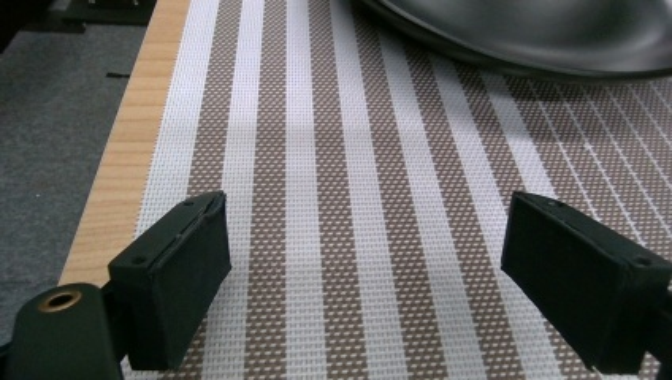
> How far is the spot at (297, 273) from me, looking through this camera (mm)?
109 millimetres.
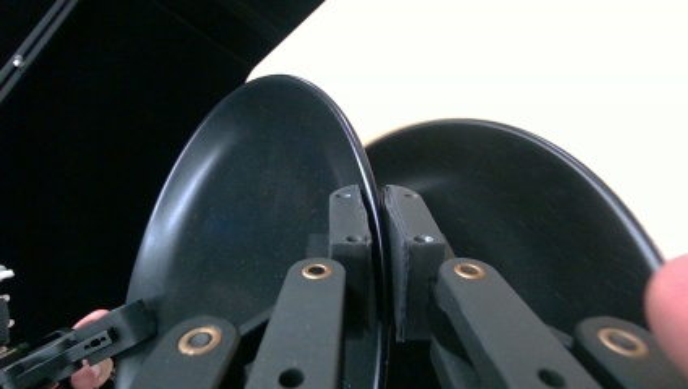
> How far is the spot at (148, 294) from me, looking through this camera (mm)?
235 millimetres.
